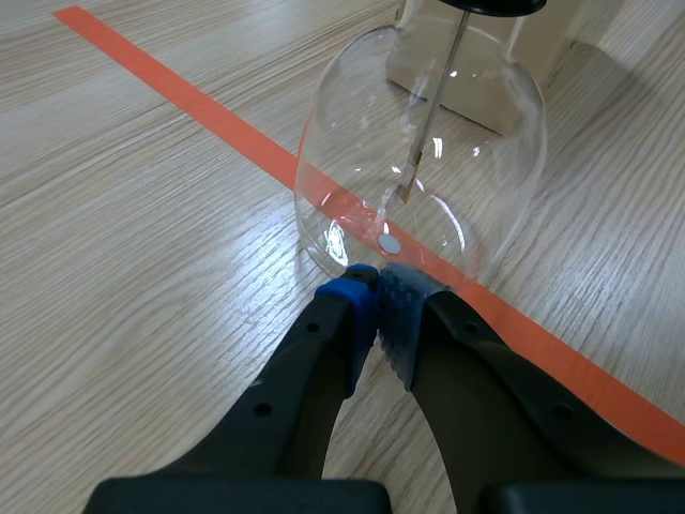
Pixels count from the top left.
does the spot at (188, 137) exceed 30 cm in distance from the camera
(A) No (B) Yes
A

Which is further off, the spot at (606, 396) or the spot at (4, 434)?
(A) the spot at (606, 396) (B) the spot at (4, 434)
A

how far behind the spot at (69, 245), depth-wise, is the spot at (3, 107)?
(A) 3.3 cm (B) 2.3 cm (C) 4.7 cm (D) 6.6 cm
C

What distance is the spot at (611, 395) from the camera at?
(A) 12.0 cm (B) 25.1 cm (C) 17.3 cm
C

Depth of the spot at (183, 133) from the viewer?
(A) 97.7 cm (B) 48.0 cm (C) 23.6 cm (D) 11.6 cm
C

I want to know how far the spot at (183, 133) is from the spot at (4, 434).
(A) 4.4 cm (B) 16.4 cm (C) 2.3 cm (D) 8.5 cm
B

